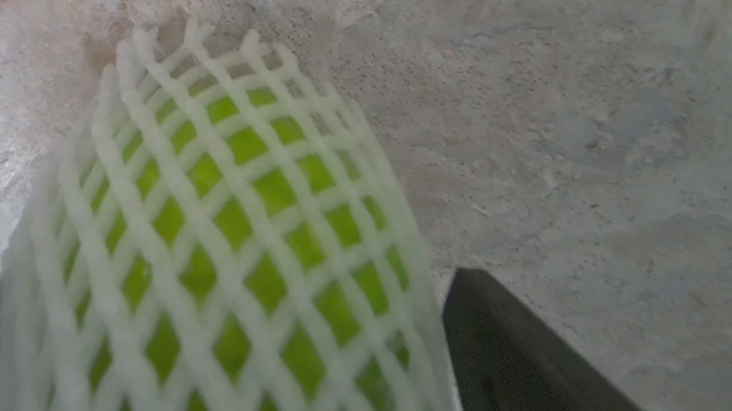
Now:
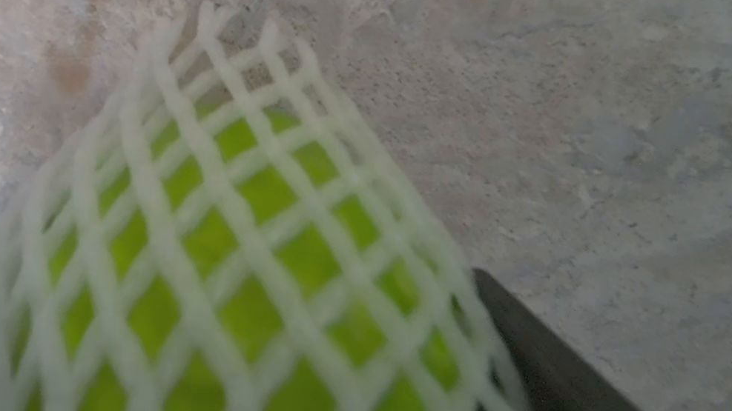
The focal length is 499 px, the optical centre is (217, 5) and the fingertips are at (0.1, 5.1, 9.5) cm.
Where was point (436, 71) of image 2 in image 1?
[416, 65]
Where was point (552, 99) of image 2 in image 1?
[519, 92]
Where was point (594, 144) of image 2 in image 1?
[558, 132]
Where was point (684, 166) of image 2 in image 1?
[640, 154]
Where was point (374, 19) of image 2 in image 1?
[362, 19]
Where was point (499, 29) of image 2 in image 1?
[472, 30]
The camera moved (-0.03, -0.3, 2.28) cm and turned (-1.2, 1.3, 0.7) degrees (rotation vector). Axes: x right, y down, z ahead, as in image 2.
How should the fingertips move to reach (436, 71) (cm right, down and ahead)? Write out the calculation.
In image 1: (416, 65)
Lens distortion: small
Without the rotation = (416, 65) rotated by (1.2, -1.3, -0.7) degrees = (403, 52)
Disparity in x = 403 - 436 = -33 px
Pixels from centre = 403 - 217 = 186 px
Depth = (focal length · move right - pixels from centre · move ahead) / disparity = (499 · (-0.03) - 186 · 2.28) / (-33) = (-14.97 - 424.08) / (-33) = -439.05 / (-33) = 13.3 cm
Right of the camera ≈ 5.9 cm
Down from the camera ≈ 1.6 cm
Offset = (right, down, depth) - fingertips = (5.9, 1.6, 13.3) - (0.1, 5.1, 9.5) = (5.8, -3.5, 3.8) cm
Between the fingers? no
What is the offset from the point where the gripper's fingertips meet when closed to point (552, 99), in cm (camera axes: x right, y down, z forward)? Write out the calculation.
In image 1: (519, 92)
Lens distortion: small
Without the rotation = (519, 92) rotated by (1.2, -1.3, -0.7) degrees = (504, 77)
Disparity in x = 504 - 552 = -48 px
Pixels from centre = 504 - 217 = 287 px
Depth = (focal length · move right - pixels from centre · move ahead) / disparity = (499 · (-0.03) - 287 · 2.28) / (-48) = (-14.97 - 654.36) / (-48) = -669.33 / (-48) = 13.9 cm
Right of the camera ≈ 9.4 cm
Down from the camera ≈ 2.4 cm
Offset = (right, down, depth) - fingertips = (9.4, 2.4, 13.9) - (0.1, 5.1, 9.5) = (9.3, -2.7, 4.4) cm
Between the fingers? no
